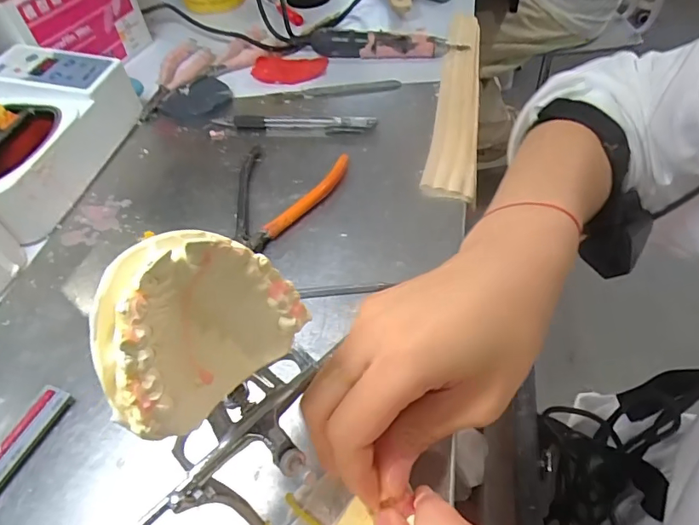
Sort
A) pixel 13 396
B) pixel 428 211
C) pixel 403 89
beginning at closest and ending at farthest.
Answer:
pixel 13 396 < pixel 428 211 < pixel 403 89

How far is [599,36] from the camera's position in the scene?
3.690 feet

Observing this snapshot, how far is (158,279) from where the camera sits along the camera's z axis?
140 millimetres

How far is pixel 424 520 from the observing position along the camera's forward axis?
17.9 cm

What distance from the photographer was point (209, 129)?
17.63 inches

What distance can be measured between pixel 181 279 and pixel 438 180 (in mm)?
266

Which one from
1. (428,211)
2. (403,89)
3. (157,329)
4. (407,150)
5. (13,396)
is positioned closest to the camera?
(157,329)

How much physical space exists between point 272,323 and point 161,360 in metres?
0.040

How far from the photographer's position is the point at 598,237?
0.316 metres

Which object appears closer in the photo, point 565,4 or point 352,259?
point 352,259

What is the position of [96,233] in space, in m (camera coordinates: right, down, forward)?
(-0.200, -0.023, 0.374)

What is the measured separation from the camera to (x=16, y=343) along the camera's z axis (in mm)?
313

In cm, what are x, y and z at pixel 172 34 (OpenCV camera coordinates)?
(-21.8, -28.0, 58.1)

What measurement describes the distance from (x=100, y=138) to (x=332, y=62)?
0.823 ft

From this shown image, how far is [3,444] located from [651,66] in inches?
18.26

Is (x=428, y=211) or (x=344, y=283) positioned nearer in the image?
(x=344, y=283)

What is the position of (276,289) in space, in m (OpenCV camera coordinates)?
(-0.025, 0.009, 0.162)

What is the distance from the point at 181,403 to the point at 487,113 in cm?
118.5

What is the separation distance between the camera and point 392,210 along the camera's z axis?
0.368 m

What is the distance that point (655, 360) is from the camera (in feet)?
3.128

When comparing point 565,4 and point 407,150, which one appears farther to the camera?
point 565,4

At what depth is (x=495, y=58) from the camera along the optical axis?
1061 millimetres

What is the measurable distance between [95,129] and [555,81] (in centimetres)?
37.8
